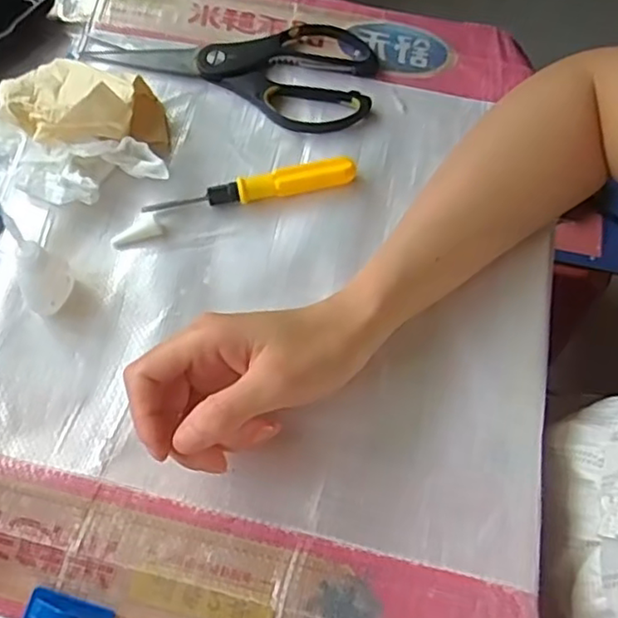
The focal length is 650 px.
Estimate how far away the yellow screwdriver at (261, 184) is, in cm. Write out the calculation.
Opposite edges: (141, 210), (356, 169)
Physical span parallel to the image plane ~ 14.7 cm
Span in the image = sqrt((356 - 141)**2 + (210 - 169)**2) = 219 px
Depth = focal length * physical span / span in the image = 650 * 14.7 / 219 = 43.6 cm
